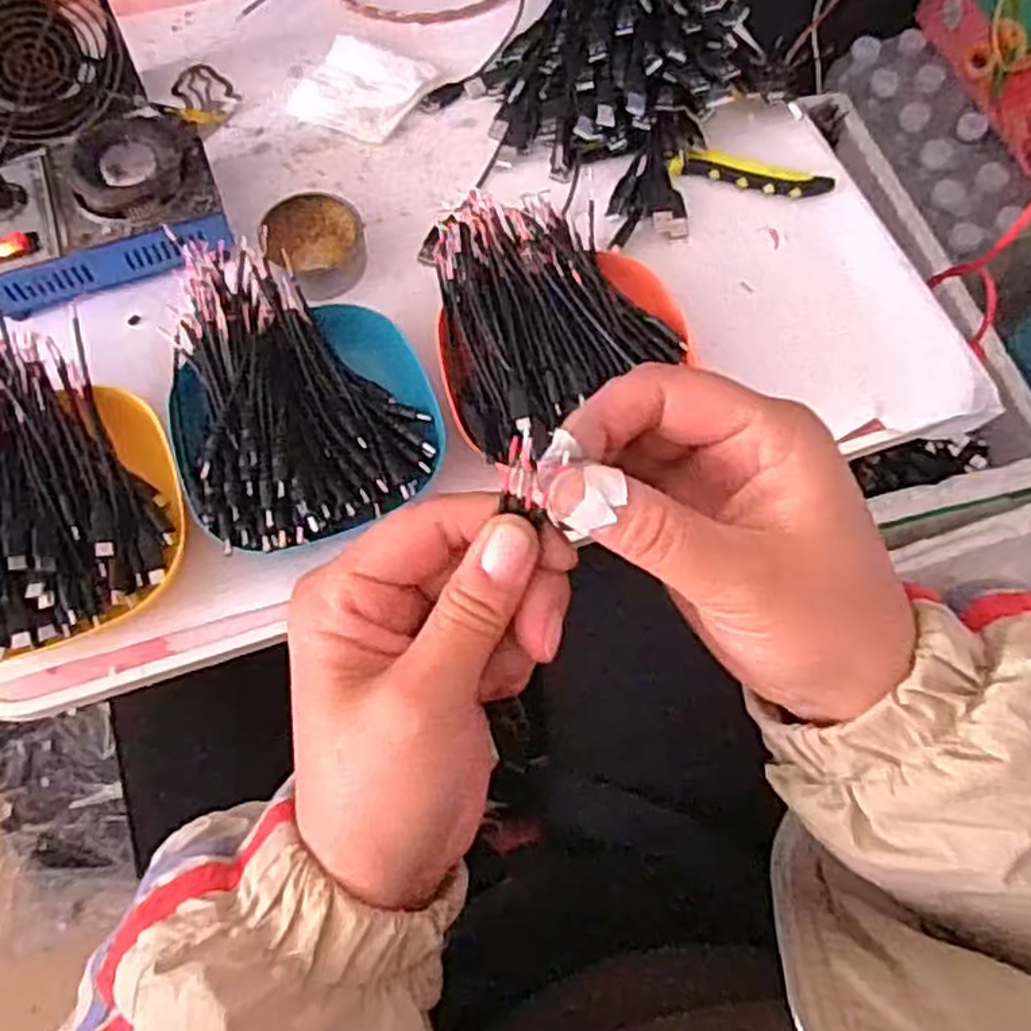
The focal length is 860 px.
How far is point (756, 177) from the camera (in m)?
0.559
